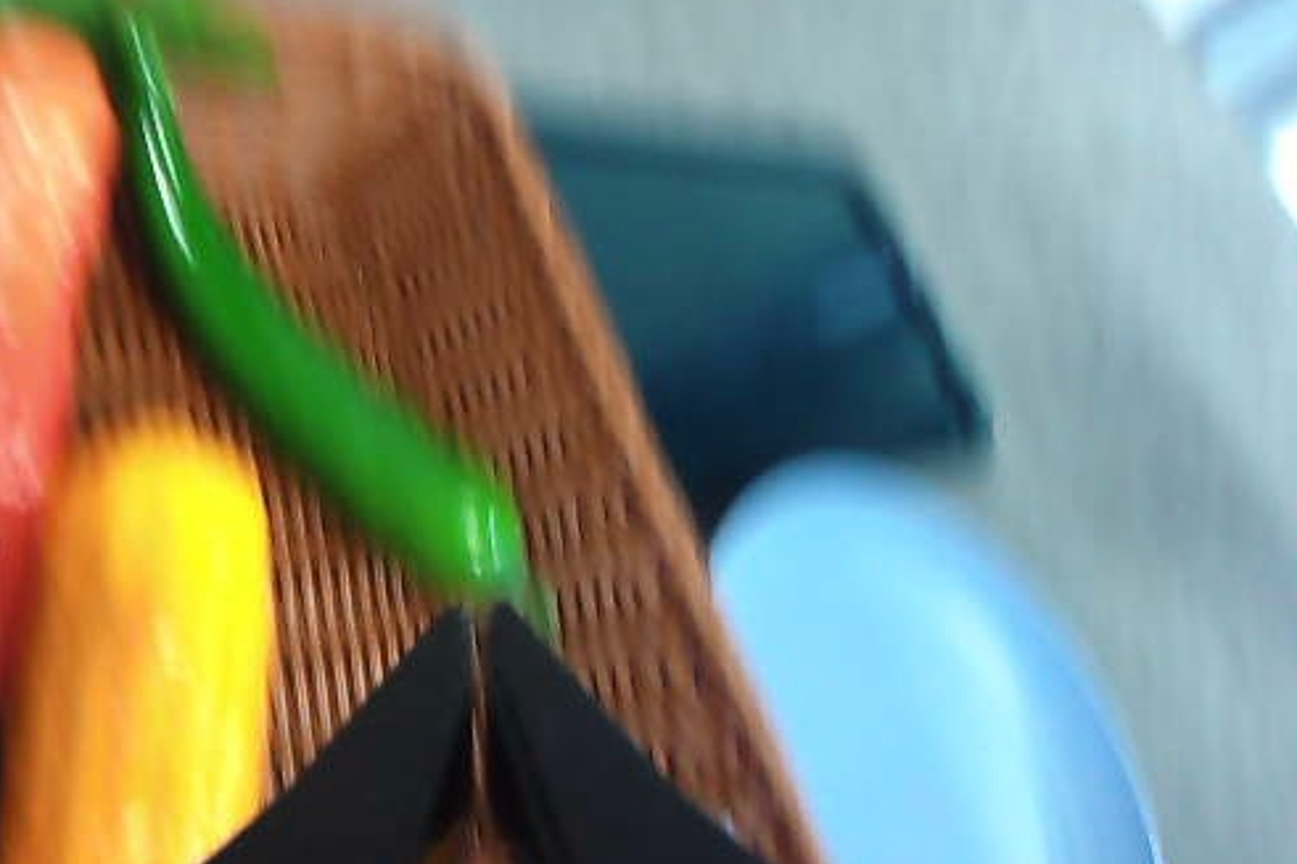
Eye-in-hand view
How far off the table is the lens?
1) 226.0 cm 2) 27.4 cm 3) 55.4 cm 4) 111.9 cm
2) 27.4 cm
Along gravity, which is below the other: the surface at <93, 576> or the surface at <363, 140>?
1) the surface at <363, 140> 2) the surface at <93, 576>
1) the surface at <363, 140>
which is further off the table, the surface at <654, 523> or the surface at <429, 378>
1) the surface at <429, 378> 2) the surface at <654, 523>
2) the surface at <654, 523>
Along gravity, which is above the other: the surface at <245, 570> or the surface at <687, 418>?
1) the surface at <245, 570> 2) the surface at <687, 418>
1) the surface at <245, 570>
